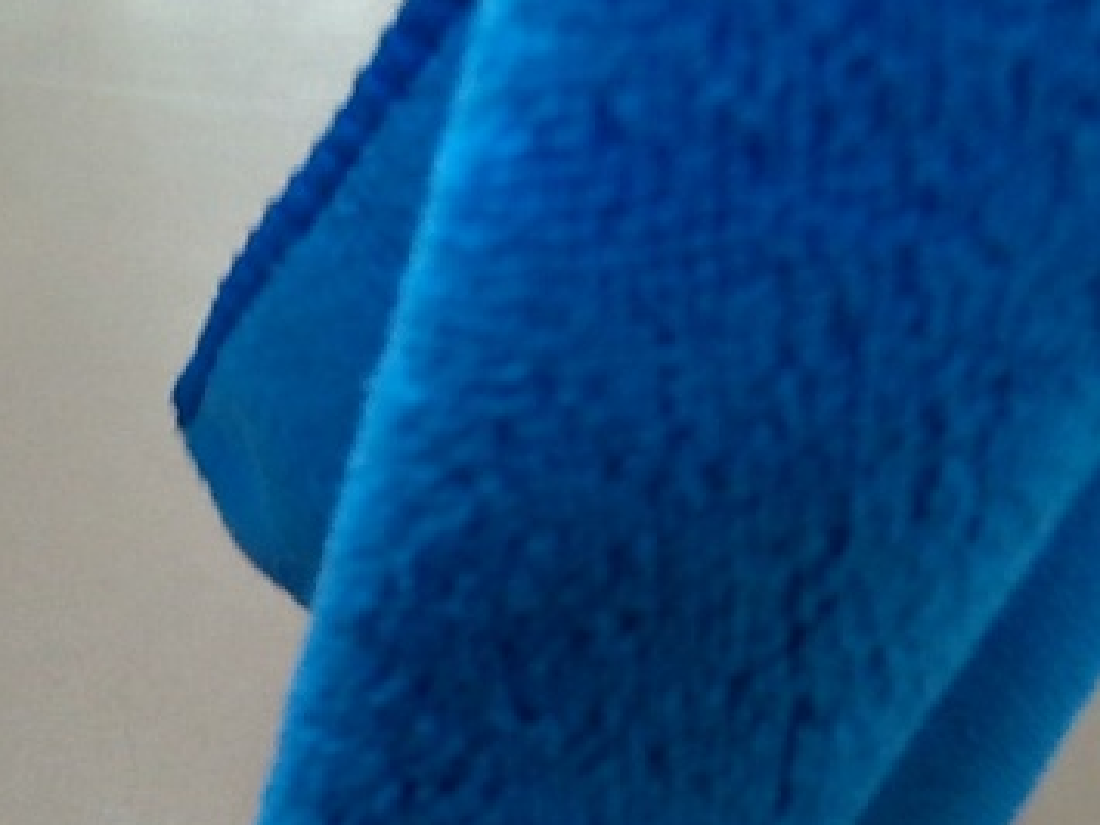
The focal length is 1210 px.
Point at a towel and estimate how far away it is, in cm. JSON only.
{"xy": [763, 317], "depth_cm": 7.7}
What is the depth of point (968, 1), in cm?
7.0
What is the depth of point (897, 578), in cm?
8.3
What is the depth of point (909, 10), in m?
0.071
